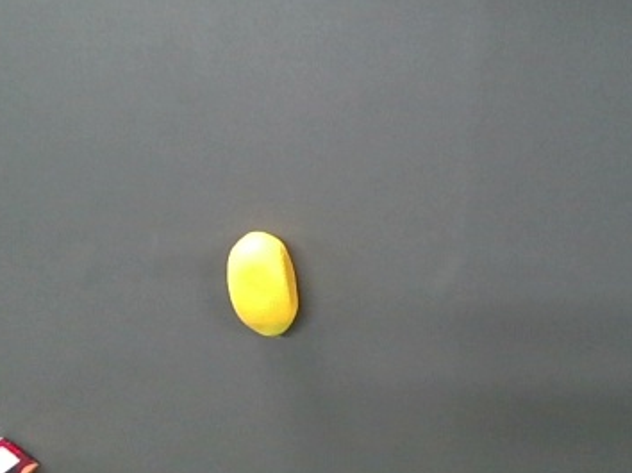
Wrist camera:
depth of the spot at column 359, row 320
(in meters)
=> Approximately 0.575 meters.
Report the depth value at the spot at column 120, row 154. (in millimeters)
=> Roughly 577 millimeters.
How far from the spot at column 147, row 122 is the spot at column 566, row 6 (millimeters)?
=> 338 millimeters
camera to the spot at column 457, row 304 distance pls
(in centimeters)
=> Roughly 56.2 centimeters from the viewpoint.
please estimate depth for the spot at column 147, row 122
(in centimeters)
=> Maybe 57.0 centimeters.
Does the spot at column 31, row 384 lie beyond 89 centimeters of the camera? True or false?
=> False.
